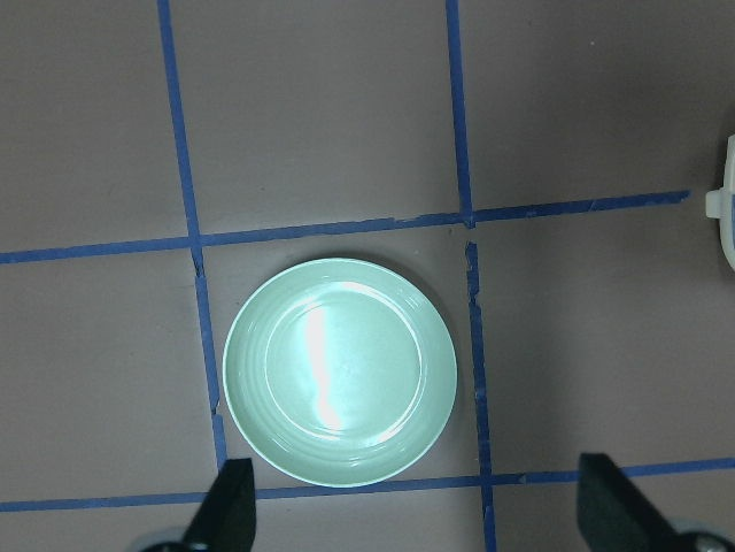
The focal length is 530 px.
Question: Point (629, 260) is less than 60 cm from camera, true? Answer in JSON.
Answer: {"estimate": true}

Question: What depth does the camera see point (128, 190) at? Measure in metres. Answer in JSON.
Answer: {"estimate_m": 0.473}

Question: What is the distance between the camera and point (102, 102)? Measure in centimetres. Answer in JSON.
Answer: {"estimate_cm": 46.5}

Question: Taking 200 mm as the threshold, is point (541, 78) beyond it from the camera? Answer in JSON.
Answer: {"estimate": true}

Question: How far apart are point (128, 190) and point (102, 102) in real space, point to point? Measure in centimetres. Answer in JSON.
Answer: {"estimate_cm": 7.8}

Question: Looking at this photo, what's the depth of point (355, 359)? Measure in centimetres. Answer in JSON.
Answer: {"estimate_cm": 47.9}

